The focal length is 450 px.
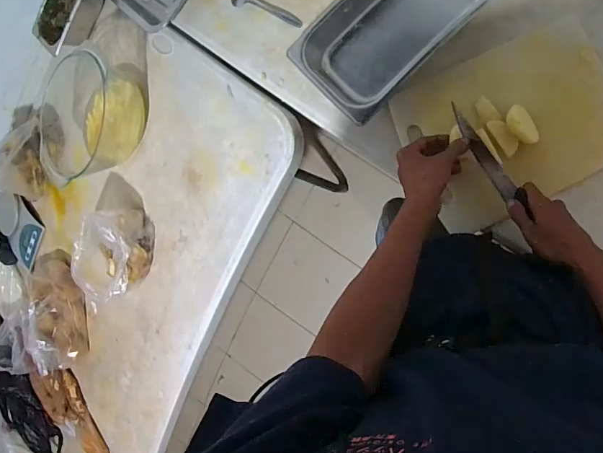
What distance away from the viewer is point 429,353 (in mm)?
398

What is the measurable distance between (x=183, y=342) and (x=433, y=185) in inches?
23.06

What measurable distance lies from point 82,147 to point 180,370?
495mm

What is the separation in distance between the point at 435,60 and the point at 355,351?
1.456ft

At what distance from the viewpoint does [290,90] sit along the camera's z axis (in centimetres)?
72.2

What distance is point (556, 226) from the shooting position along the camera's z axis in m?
0.481

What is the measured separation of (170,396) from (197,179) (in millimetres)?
448

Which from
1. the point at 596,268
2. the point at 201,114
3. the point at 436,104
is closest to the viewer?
the point at 596,268

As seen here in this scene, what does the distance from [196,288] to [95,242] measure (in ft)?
0.774

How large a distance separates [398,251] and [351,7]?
0.416 m

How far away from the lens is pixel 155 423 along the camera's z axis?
0.894 metres

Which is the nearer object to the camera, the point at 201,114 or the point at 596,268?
the point at 596,268

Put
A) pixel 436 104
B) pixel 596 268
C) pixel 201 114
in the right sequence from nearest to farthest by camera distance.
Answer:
pixel 596 268 < pixel 436 104 < pixel 201 114

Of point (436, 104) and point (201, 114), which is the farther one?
point (201, 114)

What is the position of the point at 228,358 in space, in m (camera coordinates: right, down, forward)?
(-0.312, 0.507, 1.689)

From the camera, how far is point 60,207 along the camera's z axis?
100.9 cm

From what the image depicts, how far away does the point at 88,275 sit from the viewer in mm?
813

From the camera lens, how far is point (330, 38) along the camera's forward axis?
2.196 feet

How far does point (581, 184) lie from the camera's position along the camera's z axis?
1.842 ft

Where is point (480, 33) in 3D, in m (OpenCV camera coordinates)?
(0.258, -0.293, 0.584)

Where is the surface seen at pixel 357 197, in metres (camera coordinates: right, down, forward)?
(0.186, -0.097, 1.474)

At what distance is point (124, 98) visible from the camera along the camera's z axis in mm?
804
